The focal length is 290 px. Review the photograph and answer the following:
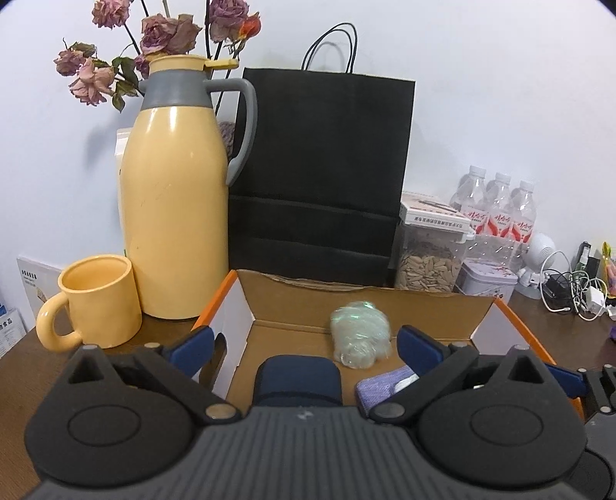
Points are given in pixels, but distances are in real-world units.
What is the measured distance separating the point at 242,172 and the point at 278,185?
5.9 cm

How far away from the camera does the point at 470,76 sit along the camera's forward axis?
40.0cm

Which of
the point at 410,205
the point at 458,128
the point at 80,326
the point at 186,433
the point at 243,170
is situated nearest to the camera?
the point at 186,433

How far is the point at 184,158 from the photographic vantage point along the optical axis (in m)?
0.272

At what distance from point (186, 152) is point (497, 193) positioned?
1.737ft

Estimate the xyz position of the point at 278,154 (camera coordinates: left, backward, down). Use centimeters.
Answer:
(4.1, -40.0, -14.9)

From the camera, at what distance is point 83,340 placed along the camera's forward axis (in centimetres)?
24.5

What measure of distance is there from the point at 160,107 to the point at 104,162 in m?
0.423

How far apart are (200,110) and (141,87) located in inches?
3.91

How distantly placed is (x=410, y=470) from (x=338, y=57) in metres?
0.551

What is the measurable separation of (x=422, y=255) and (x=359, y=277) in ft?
0.344

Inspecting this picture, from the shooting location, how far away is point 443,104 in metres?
0.432

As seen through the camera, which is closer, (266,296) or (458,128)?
(266,296)

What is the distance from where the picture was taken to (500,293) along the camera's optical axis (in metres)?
0.411

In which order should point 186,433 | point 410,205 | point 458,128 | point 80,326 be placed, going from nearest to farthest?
1. point 186,433
2. point 80,326
3. point 410,205
4. point 458,128

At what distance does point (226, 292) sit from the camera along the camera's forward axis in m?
0.280

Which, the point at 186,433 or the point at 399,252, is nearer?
the point at 186,433

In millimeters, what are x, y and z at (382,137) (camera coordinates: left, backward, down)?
(-105, -366, -166)

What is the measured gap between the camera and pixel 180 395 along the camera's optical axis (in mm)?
64

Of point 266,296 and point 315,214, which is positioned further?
point 315,214

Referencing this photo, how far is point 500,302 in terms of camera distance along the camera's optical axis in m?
0.298

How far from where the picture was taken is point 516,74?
0.375m

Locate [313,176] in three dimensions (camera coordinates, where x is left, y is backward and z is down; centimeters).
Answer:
(-1.0, -40.5, -11.6)
